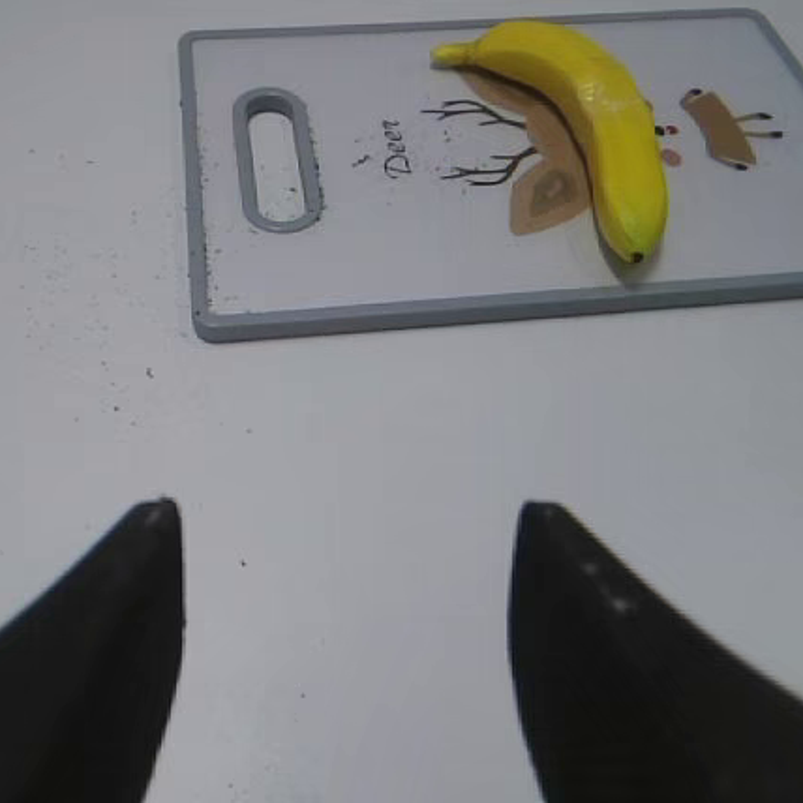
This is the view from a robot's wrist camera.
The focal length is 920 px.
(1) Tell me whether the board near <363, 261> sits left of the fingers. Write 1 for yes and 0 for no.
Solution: 0
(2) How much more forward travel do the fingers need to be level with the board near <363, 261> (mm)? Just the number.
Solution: 325
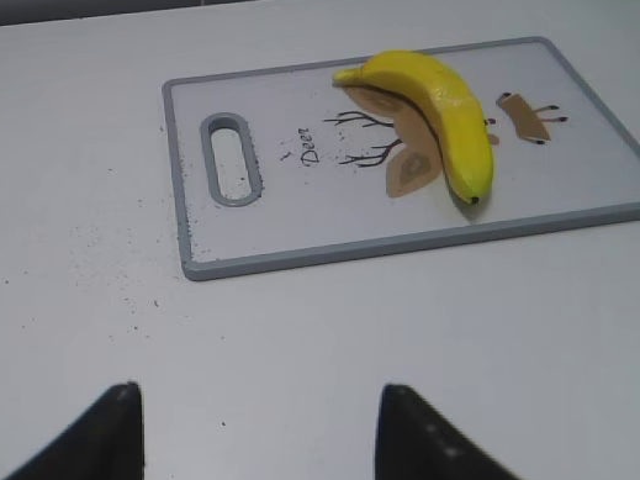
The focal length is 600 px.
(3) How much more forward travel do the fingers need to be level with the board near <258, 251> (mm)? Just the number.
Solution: 306
